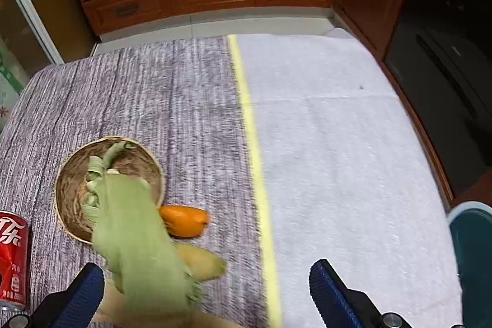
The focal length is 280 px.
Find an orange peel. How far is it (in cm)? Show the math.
Pixel: (186, 221)
Edges: (183, 238), (184, 205)
Apparent size = √((184 - 183)² + (238 - 205)²) = 33 px
Real size ≈ 2.8 cm
Depth = focal length × real size / apparent size = 280 × 2.8 / 33 = 23.8 cm
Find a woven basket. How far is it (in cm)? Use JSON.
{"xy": [71, 188], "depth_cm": 24.6}
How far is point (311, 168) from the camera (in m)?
0.260
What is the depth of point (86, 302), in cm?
9.2
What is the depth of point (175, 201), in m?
0.260
